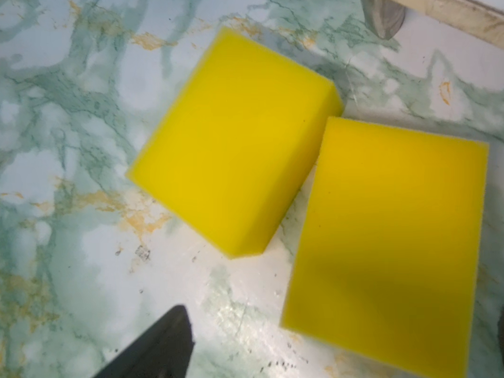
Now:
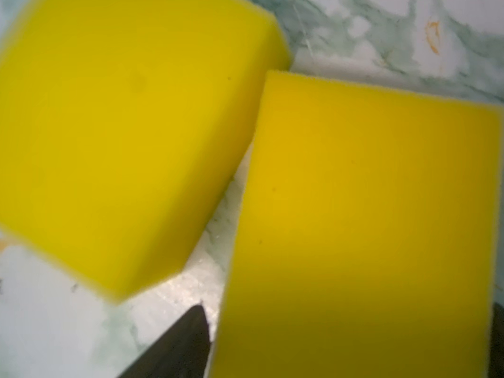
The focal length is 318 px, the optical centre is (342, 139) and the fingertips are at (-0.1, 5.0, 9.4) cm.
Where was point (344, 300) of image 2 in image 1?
[373, 269]
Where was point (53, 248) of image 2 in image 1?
[195, 222]
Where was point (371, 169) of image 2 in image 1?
[392, 181]
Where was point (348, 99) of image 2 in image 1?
[378, 135]
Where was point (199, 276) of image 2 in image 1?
[274, 257]
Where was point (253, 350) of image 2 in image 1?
[312, 298]
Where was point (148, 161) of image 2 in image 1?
[252, 171]
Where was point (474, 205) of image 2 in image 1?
[463, 208]
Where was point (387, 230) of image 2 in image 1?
[403, 223]
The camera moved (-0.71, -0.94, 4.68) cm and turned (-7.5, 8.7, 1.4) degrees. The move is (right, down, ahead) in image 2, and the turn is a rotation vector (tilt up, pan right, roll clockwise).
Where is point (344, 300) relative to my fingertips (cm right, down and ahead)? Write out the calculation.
Match in image 1: (373, 269)
Lens distortion: small
With the camera's turn undone = (373, 269) rotated by (7.5, -8.7, -1.4) degrees = (327, 222)
Shift in y = 222 - 300 = -78 px
Pixels from centre = 222 - 139 = 83 px
Depth = (focal length · move down - pixels from centre · move ahead) / shift = (318 · (-0.94) - 83 · 4.68) / (-78) = (-298.92 - 388.44) / (-78) = -687.36 / (-78) = 8.8 cm
Right of the camera ≈ 0.0 cm
Down from the camera ≈ 4.2 cm
From the fingertips = (right, down, depth) - fingertips = (0.0, 4.2, 8.8) - (-0.1, 5.0, 9.4) = (0.1, -0.8, -0.6) cm
If I closed now, would that point be between the fingertips? maybe
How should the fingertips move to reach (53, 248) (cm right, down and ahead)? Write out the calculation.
Match in image 1: (195, 222)
Lens distortion: small
With the camera's turn undone = (195, 222) rotated by (7.5, -8.7, -1.4) degrees = (138, 188)
Shift in x = 138 - 53 = 85 px
Pixels from centre = 138 - 342 = -204 px
Depth = (focal length · move right - pixels from centre · move ahead) / shift = (318 · (-0.71) - (-204) · 4.68) / 85 = (-225.78 - (-954.72)) / 85 = 728.94 / 85 = 8.6 cm
Right of the camera ≈ -7.9 cm
Down from the camera ≈ 2.8 cm
From the fingertips = (right, down, depth) - fingertips = (-7.9, 2.8, 8.6) - (-0.1, 5.0, 9.4) = (-7.8, -2.2, -0.8) cm
If I closed now, would that point be between the fingertips? no
